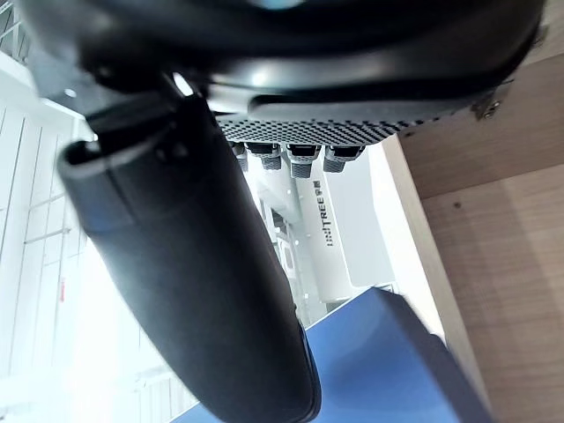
- Can you tell how far the spot at pixel 488,59 is from the camera? (in inches) Leave out the unit.
= 1.9
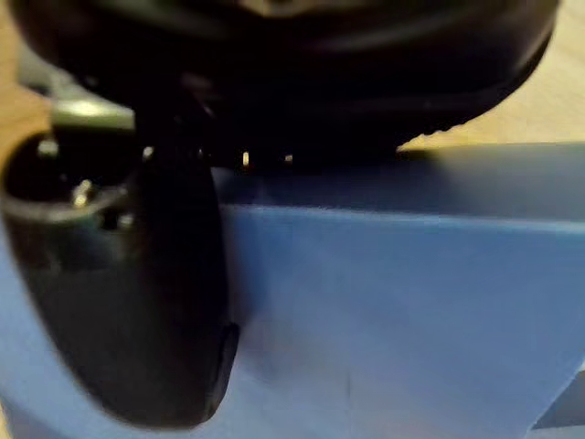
- Can you tell how far the spot at pixel 444,311 is from the camera? (in inches) Leave out the unit.
= 2.7
